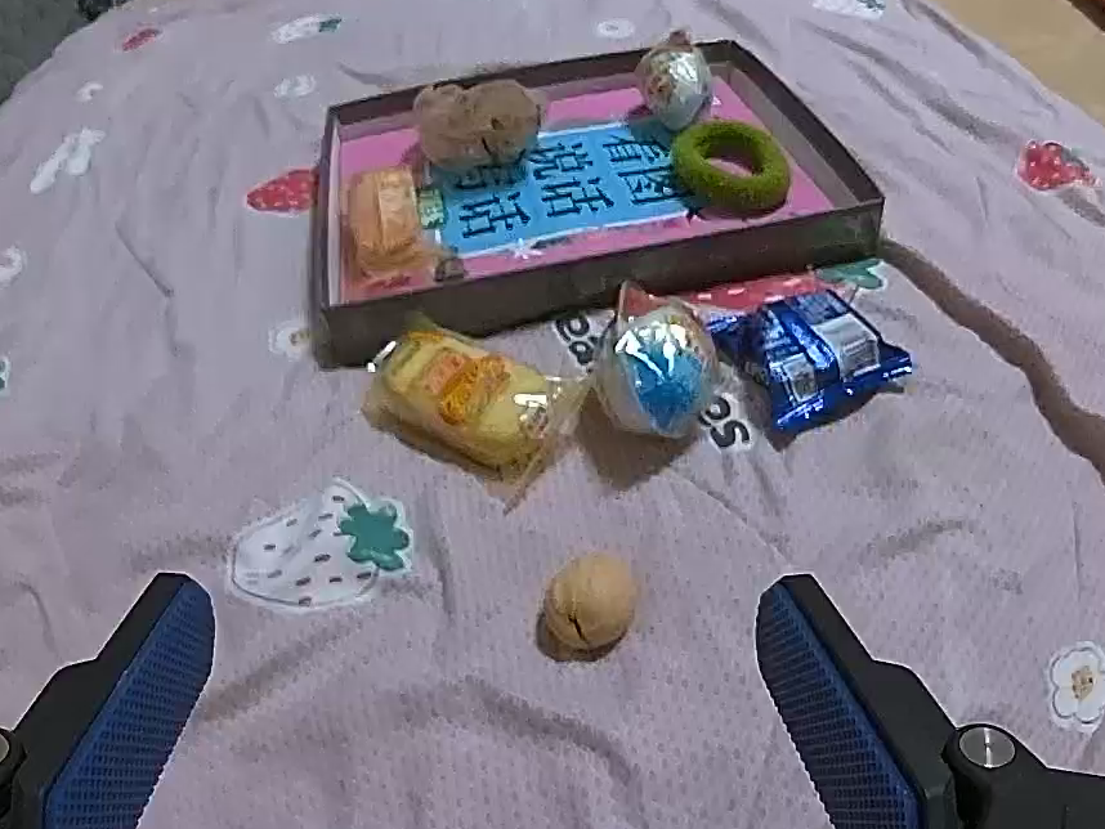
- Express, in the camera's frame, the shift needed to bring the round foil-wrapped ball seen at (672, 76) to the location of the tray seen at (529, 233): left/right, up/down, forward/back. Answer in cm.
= left by 9.5, down by 11.1, back by 2.9
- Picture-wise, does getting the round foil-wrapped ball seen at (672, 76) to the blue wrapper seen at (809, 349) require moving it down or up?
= down
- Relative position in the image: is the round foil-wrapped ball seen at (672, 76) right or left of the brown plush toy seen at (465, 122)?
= right
